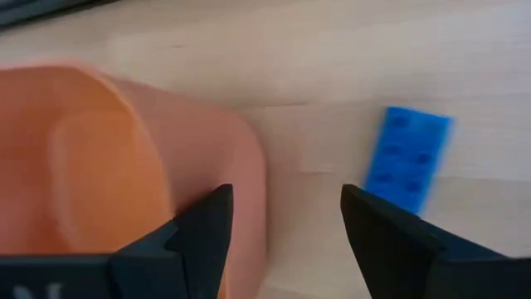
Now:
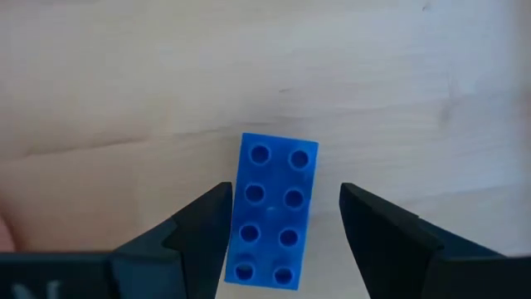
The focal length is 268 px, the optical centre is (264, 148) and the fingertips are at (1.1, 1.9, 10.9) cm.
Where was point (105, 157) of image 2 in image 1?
[288, 113]
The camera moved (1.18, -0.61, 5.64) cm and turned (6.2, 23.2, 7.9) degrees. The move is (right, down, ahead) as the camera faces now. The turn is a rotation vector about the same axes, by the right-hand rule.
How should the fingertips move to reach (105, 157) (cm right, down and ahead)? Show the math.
In image 1: (288, 113)
Lens distortion: small
Corrected for the turn = (288, 113) rotated by (-6.2, -23.2, -7.9) degrees = (174, 146)
Shift in x = 174 - 105 = 69 px
Pixels from centre = 174 - 264 = -90 px
Depth = (focal length * move right - pixels from centre * move ahead) / shift = (268 * 1.18 - (-90) * 5.64) / 69 = (316.24 - (-507.6)) / 69 = 823.84 / 69 = 11.9 cm
Right of the camera = (x - centre x) * depth / focal length = (105 - 264) * 11.9 / 268 = -7.1 cm
Down from the camera = (y - centre y) * depth / focal length = (157 - 148) * 11.9 / 268 = 0.4 cm
Offset = (right, down, depth) - fingertips = (-7.1, 0.4, 11.9) - (1.1, 1.9, 10.9) = (-8.2, -1.5, 1.0) cm
Would closing now pinch that exact spot? no
